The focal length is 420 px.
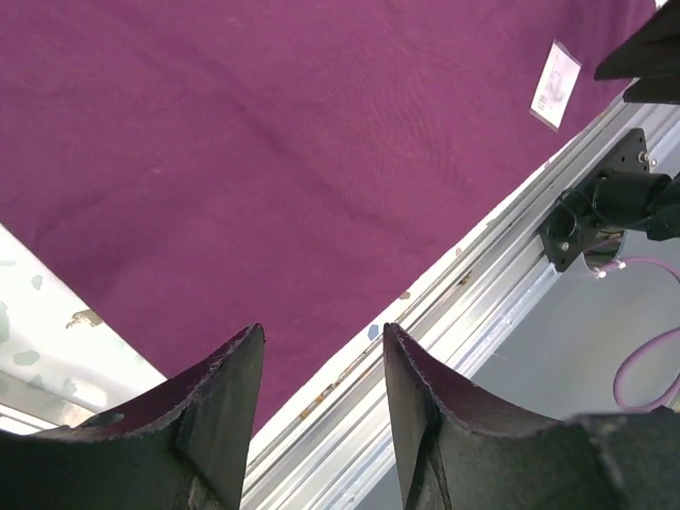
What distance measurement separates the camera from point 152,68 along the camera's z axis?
0.231m

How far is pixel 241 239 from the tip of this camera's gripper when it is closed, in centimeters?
15.0

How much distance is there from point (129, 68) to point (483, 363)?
0.412 m

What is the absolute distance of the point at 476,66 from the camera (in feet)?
1.150

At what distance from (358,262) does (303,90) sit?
13.4cm

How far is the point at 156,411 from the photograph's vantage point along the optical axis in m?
0.074

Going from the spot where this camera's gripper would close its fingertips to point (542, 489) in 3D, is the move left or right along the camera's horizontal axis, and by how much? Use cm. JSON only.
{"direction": "right", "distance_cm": 2.8}

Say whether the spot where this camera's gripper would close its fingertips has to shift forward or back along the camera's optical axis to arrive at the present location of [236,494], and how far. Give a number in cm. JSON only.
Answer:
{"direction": "back", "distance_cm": 4.4}

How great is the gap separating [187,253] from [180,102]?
9.1 cm

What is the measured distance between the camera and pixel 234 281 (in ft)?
0.929

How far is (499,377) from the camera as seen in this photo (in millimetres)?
468

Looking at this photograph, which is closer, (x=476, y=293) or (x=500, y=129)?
(x=500, y=129)

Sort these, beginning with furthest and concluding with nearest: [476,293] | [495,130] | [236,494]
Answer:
1. [476,293]
2. [495,130]
3. [236,494]

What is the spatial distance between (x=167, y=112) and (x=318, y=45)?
0.110m

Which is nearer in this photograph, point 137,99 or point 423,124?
point 137,99

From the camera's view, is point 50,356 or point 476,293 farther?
point 476,293

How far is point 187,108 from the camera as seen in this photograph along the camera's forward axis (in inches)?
9.64

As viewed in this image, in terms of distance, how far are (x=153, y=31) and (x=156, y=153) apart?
66 mm

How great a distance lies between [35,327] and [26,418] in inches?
2.10

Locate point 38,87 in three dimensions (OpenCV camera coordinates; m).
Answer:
(-0.157, -0.087, 0.208)

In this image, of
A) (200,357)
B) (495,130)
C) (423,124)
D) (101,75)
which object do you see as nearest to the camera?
(101,75)

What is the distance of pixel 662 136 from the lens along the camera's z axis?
0.540 meters

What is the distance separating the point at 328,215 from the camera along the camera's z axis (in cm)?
30.9

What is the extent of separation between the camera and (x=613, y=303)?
0.568 meters

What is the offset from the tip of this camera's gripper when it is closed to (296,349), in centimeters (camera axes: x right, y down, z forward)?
(-3.0, 4.5, 17.1)

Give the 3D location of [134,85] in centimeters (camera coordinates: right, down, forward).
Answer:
(-11.9, -9.6, 22.9)

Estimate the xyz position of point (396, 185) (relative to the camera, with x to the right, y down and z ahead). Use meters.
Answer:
(0.040, -0.059, 0.334)
